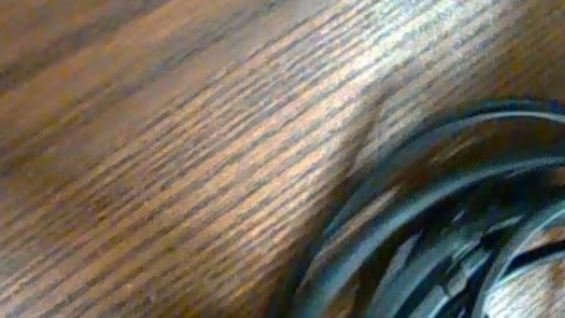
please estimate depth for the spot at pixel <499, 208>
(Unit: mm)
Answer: 108
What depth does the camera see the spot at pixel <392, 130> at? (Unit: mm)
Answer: 100
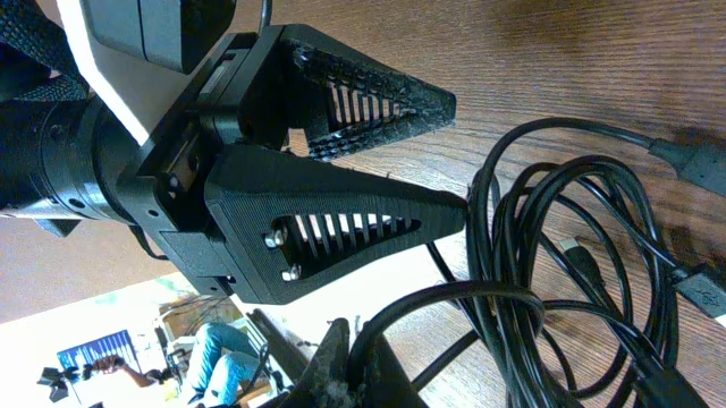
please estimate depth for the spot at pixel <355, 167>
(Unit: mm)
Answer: 306
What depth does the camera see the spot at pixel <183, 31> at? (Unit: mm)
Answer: 96
